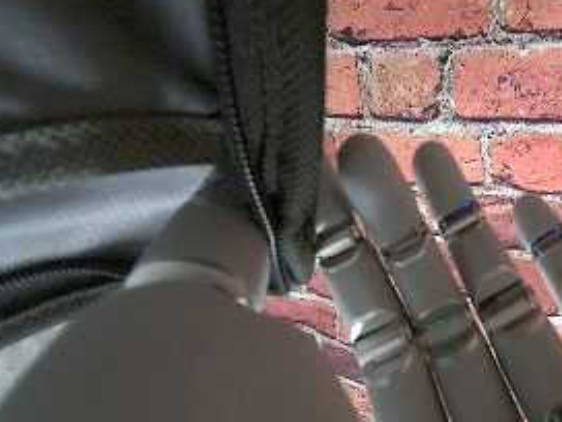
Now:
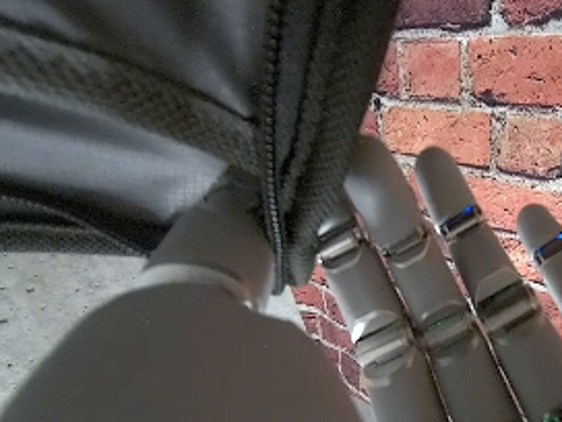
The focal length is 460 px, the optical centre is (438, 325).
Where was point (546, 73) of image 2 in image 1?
[404, 1]
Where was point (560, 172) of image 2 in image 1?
[436, 111]
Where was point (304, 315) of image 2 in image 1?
hidden
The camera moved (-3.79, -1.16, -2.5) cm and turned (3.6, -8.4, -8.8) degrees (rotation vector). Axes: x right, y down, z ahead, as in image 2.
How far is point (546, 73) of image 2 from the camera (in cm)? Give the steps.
Same point in image 1: (404, 1)
Lens distortion: small, but non-square pixels can throw off triangulation
Estimated depth: about 47.0 cm
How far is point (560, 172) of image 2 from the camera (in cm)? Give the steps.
Same point in image 1: (436, 111)
Lens distortion: small, but non-square pixels can throw off triangulation
Estimated depth: about 50.4 cm
